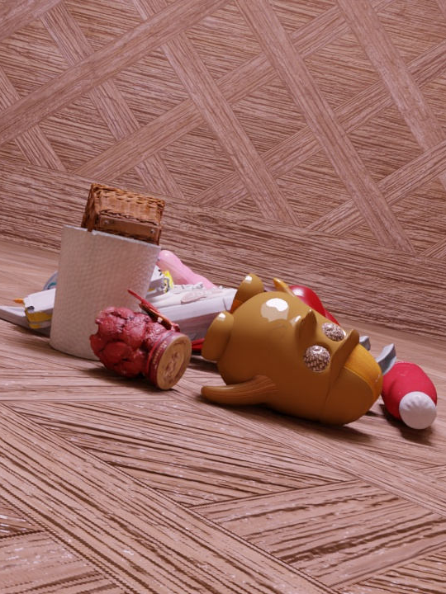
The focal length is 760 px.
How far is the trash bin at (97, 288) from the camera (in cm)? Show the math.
Edges: (112, 234), (84, 358)
Actual size across the line of sight ≈ 17.1 cm
Apparent size = √((112 − 84)² + (358 − 234)²) = 127 px
Distance from the camera = focal length × actual size ÷ apparent size = 760 × 17.1 ÷ 127 = 102.3 cm
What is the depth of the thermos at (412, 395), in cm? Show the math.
Edges: (409, 362), (409, 427)
Actual size across the line of sight ≈ 9.0 cm
Apparent size = 427 − 362 = 65 px
Distance from the camera = focal length × actual size ÷ apparent size = 760 × 9.0 ÷ 65 = 105.2 cm
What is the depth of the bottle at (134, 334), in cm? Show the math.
Edges: (99, 312), (180, 379)
Actual size across the line of sight ≈ 12.7 cm
Apparent size = √((180 − 99)² + (379 − 312)²) = 105 px
Distance from the camera = focal length × actual size ÷ apparent size = 760 × 12.7 ÷ 105 = 91.9 cm
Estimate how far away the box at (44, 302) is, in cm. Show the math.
Edges: (23, 313), (165, 273)
Actual size across the line of sight ≈ 21.5 cm
Apparent size = √((165 − 23)² + (313 − 273)²) = 148 px
Distance from the camera = focal length × actual size ÷ apparent size = 760 × 21.5 ÷ 148 = 110.4 cm
